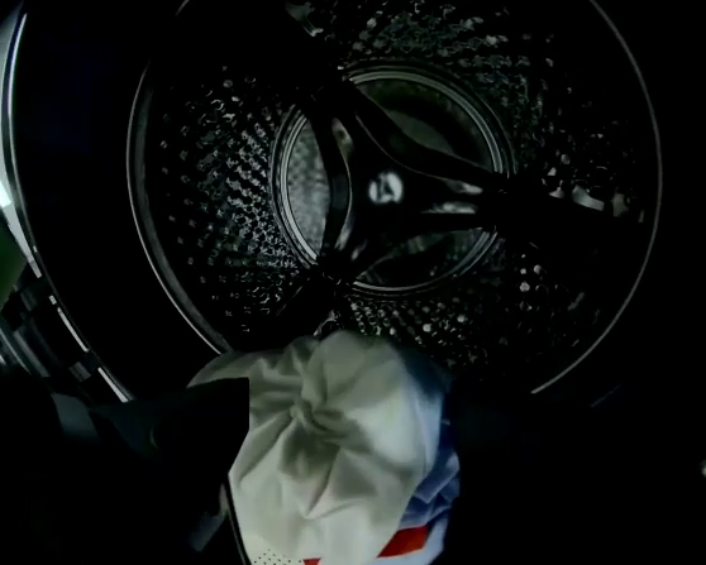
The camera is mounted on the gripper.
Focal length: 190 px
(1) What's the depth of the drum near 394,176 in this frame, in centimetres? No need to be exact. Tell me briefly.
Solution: The drum near 394,176 has a depth from the camera of 37 cm.
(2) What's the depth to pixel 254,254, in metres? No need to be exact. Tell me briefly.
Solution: The distance from the camera to pixel 254,254 is 0.36 m.
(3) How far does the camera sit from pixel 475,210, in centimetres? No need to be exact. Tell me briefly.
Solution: Pixel 475,210 lies at roughly 35 cm from the camera.
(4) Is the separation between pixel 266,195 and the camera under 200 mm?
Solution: no
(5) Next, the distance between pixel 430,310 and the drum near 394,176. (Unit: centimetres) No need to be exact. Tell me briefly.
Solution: The straight-line distance between pixel 430,310 and the drum near 394,176 is 29 cm.
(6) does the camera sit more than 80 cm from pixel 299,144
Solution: no
